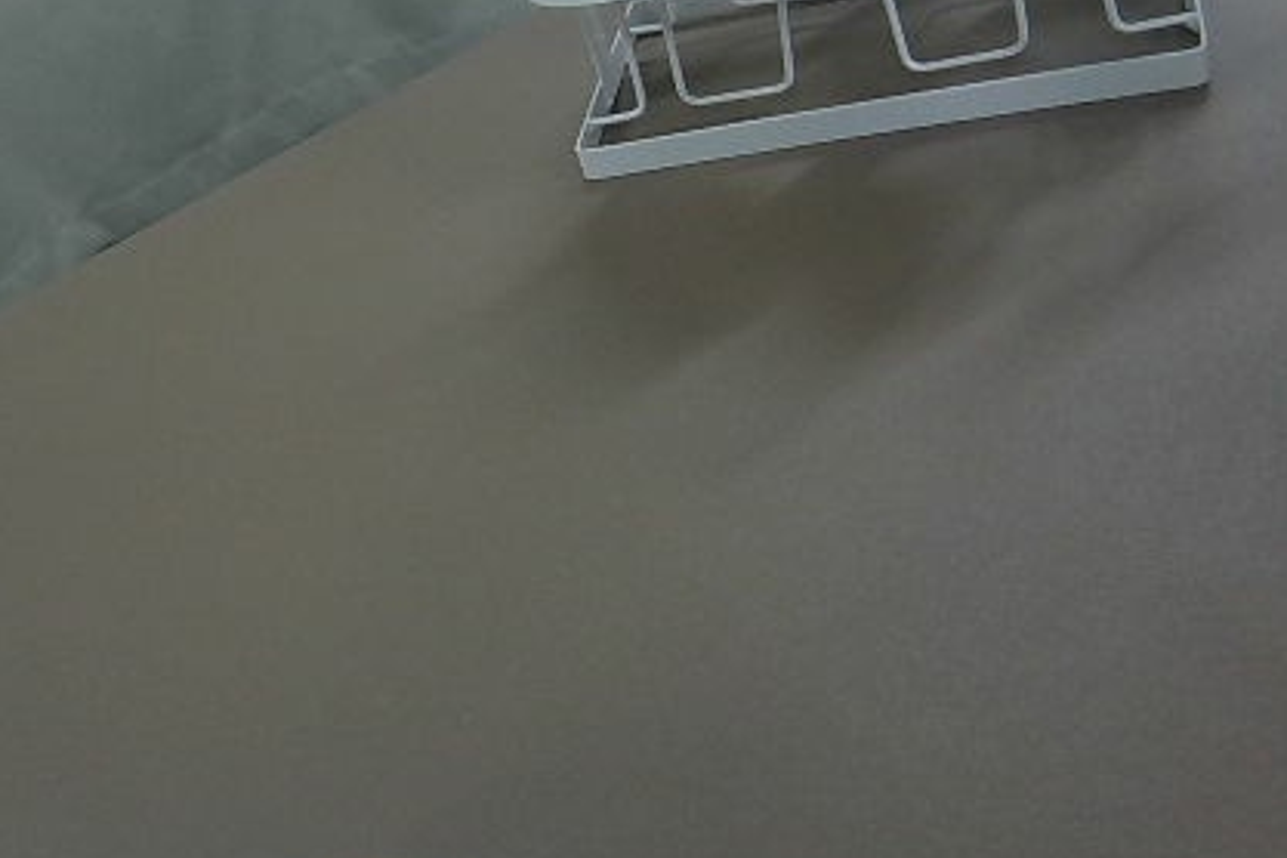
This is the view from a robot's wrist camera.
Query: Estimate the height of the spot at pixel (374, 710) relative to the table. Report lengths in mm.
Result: 0
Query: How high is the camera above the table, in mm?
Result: 289
